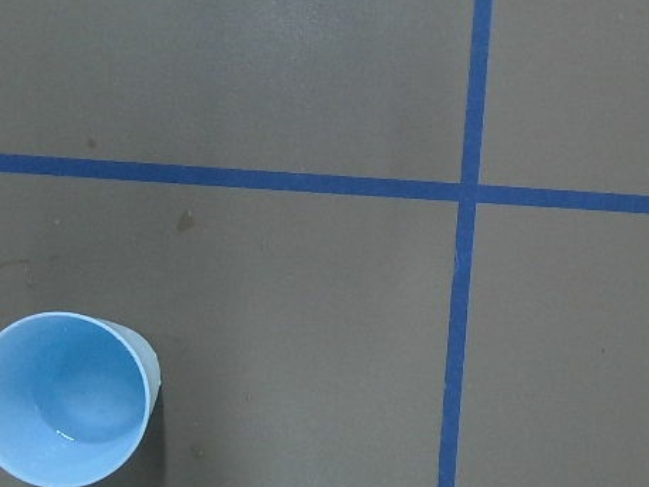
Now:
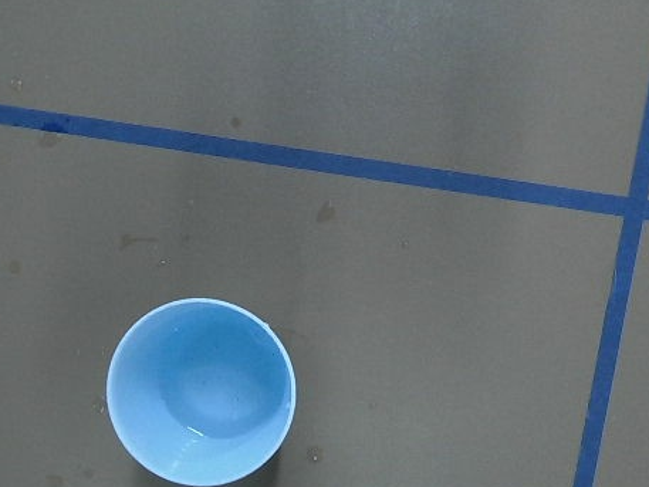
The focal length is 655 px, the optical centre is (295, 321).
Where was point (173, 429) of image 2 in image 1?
[54, 439]
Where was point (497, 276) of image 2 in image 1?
[350, 266]
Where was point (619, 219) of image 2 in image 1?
[455, 204]
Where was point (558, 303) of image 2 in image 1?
[408, 286]
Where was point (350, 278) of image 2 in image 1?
[215, 281]
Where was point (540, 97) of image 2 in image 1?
[371, 98]
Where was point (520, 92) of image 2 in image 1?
[353, 96]
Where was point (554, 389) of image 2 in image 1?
[413, 366]
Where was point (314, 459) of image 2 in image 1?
[199, 454]
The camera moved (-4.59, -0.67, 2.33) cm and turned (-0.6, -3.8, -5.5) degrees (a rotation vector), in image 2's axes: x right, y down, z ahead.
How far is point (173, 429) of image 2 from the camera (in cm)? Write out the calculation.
Match in image 1: (54, 439)
Lens distortion: small
Corrected for the turn = (54, 439) rotated by (0.6, 3.8, 5.5) degrees = (93, 408)
Shift in x = 93 - 173 = -80 px
Pixels from centre = 93 - 295 = -202 px
Depth = (focal length * move right - pixels from centre * move ahead) / shift = (655 * (-4.59) - (-202) * 2.33) / (-80) = (-3006.45 - (-470.66)) / (-80) = -2535.79 / (-80) = 31.7 cm
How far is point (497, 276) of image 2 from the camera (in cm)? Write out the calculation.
Match in image 1: (350, 266)
Lens distortion: small
Corrected for the turn = (350, 266) rotated by (0.6, 3.8, 5.5) degrees = (399, 266)
Shift in x = 399 - 497 = -98 px
Pixels from centre = 399 - 295 = 104 px
Depth = (focal length * move right - pixels from centre * move ahead) / shift = (655 * (-4.59) - 104 * 2.33) / (-98) = (-3006.45 - 242.32) / (-98) = -3248.77 / (-98) = 33.2 cm
